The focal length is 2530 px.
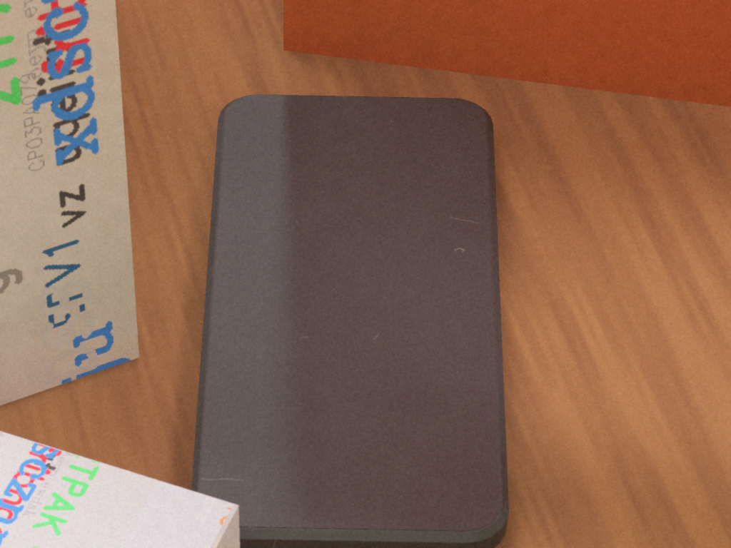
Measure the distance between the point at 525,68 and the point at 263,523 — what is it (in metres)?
0.17

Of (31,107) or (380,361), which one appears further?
(380,361)

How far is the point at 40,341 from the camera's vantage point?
570mm

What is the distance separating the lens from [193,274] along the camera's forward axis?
61.0cm

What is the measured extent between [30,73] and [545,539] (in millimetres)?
152

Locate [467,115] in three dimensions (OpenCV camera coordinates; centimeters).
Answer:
(2.6, -4.0, 64.0)

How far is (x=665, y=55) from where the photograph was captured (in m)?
0.65

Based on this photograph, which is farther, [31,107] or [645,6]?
[645,6]

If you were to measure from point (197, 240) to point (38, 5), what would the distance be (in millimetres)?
125

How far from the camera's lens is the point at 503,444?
1.853 feet

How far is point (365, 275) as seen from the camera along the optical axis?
59.9 cm

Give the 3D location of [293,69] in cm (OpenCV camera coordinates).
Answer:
(-1.9, -5.4, 66.3)

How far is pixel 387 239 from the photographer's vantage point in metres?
0.61

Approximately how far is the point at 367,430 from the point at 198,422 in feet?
0.12

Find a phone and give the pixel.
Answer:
[354,325]

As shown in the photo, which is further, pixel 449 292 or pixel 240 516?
pixel 449 292

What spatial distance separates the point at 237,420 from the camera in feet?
1.86

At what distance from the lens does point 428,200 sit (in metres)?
0.62
